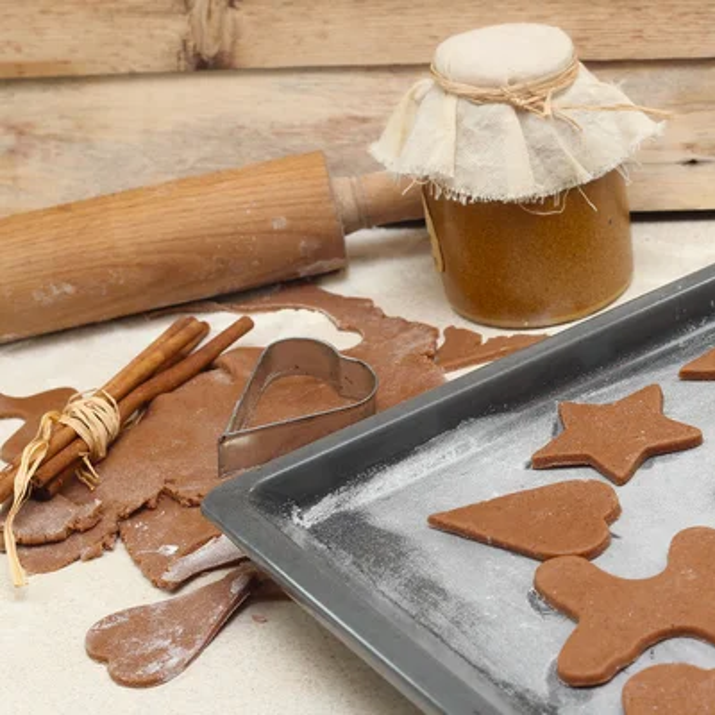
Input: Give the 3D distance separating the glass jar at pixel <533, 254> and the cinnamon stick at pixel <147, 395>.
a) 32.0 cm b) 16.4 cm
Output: b)
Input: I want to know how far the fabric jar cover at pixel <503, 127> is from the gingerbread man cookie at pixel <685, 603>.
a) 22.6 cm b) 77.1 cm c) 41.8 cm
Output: a)
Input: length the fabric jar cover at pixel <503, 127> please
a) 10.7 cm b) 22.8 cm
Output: a)
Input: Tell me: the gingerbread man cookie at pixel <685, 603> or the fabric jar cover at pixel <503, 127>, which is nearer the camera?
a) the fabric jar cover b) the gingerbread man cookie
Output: b)
